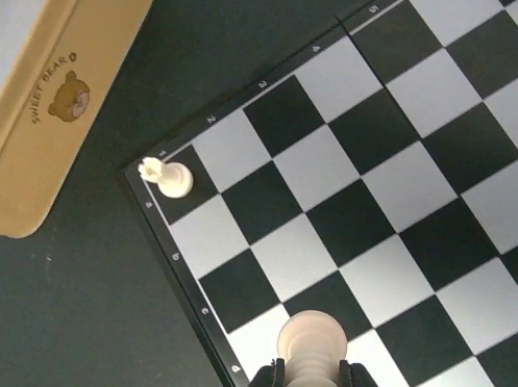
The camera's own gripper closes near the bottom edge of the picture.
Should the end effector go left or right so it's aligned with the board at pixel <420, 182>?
Right.
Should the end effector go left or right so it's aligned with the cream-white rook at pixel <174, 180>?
Left.
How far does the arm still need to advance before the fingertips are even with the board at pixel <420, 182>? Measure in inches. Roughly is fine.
About 4 inches.
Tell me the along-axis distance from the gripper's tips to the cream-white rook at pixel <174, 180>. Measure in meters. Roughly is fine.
That'd be 0.12 meters.
